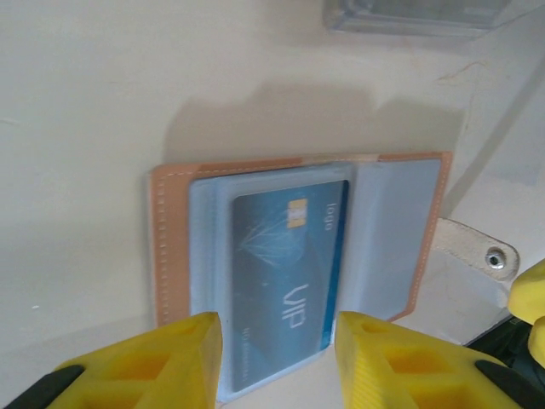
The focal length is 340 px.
Input: Sideways move to line up with the blue credit card near column 288, row 230, please. Tell me briefly.
Output: Maybe 0.004 meters right.
Input: Homework: in the wrist camera image, how far above or below the gripper axis is the blue credit card near column 288, row 230? Answer in a sentence.
Output: You need 0.010 meters up.
Input: Along the gripper's axis, how far is the blue credit card near column 288, row 230 ahead of the jaws? Tell me briefly.
Output: Estimated 0.038 meters.
